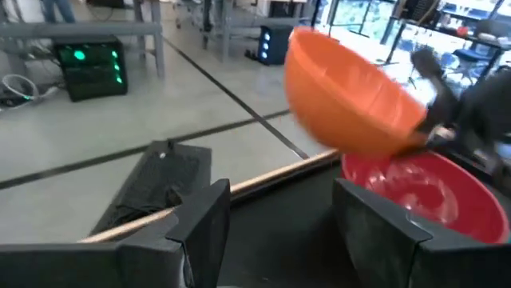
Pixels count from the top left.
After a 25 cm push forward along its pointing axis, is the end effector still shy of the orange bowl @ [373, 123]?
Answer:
No.
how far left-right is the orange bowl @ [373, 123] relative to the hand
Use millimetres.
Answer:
right: 114
